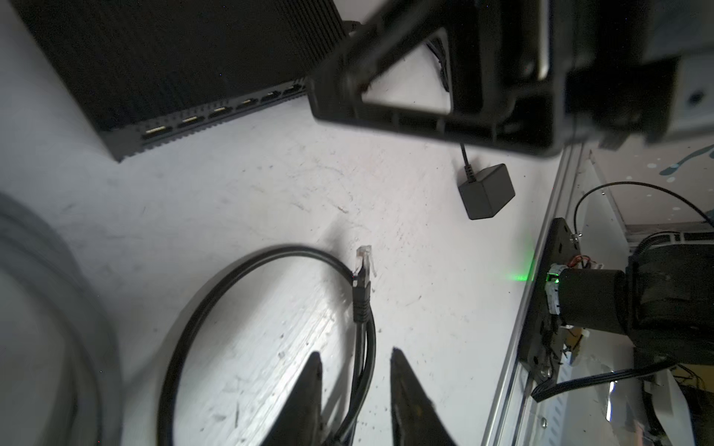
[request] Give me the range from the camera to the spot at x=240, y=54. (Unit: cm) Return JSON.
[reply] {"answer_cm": 12.4}
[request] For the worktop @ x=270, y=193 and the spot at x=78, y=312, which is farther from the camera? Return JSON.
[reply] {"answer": "worktop @ x=270, y=193"}
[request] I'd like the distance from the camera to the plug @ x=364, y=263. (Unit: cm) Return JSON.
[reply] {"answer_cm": 15.5}
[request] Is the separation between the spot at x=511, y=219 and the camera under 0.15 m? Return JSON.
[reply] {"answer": false}
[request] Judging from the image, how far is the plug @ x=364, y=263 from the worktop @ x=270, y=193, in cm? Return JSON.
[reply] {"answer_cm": 6.9}
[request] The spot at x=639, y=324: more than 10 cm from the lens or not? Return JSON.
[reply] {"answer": true}
